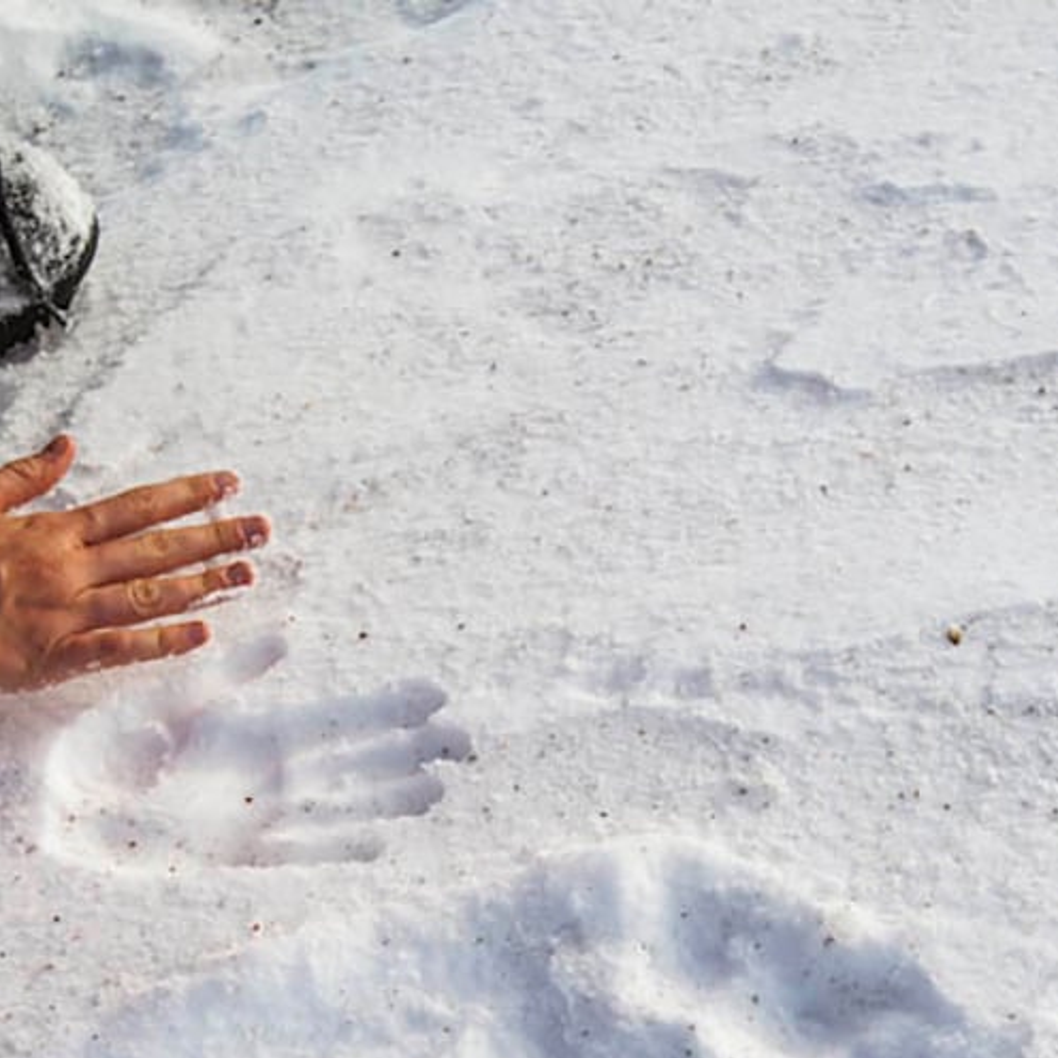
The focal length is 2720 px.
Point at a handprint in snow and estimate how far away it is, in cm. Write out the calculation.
Location: (244, 768)
Endpoints: (45, 790), (470, 747)
Size in the image = sqrt((470 - 45)^2 + (790 - 747)^2) = 427 px
Actual size ≈ 17.7 cm
Depth = focal length * actual size / size in the image = 2720 * 17.7 / 427 = 112.7 cm
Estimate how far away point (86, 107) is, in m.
1.422
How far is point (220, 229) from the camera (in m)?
1.326
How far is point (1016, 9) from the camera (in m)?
1.324
